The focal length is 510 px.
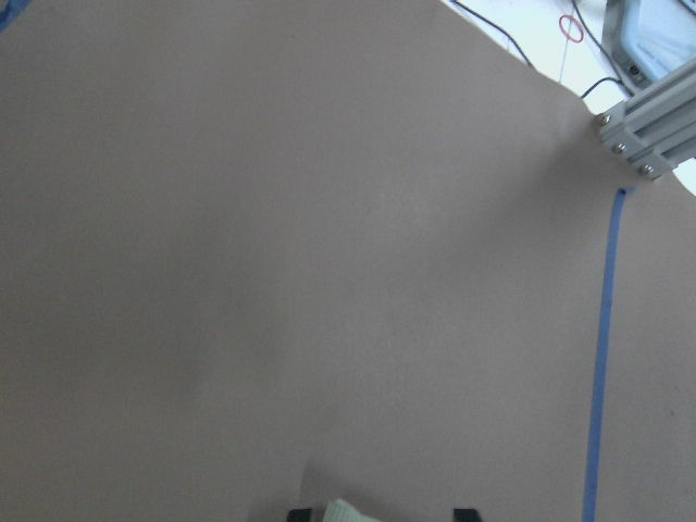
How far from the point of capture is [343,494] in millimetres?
239

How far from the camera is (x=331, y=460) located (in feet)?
0.793

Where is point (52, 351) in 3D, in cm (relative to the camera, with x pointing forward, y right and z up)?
(20.7, -12.1, -3.6)

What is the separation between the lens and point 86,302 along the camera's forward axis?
0.715 ft

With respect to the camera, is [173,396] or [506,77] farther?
[506,77]

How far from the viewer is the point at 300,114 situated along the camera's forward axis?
0.298m

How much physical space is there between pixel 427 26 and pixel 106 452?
1.113ft

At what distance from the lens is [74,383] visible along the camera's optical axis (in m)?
0.207

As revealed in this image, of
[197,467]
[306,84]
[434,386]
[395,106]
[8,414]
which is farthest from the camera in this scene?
[395,106]

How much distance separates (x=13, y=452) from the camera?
0.191 metres

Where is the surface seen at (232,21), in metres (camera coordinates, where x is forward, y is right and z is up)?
(0.297, -0.068, 0.142)

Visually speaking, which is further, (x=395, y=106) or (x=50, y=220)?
(x=395, y=106)

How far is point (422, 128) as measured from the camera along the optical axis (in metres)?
0.337

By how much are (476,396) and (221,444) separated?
14.4cm

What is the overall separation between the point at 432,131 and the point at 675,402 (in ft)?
0.853

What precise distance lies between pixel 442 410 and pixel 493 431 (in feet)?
0.116

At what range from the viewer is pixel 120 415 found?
210 mm

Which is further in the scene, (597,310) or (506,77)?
(506,77)

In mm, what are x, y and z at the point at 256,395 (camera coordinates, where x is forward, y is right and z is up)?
(237, -43, -61)

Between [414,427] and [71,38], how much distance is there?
264mm

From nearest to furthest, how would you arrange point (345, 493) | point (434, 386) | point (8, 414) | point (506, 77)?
point (8, 414) < point (345, 493) < point (434, 386) < point (506, 77)

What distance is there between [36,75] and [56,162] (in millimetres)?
46

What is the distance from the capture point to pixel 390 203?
0.306 meters
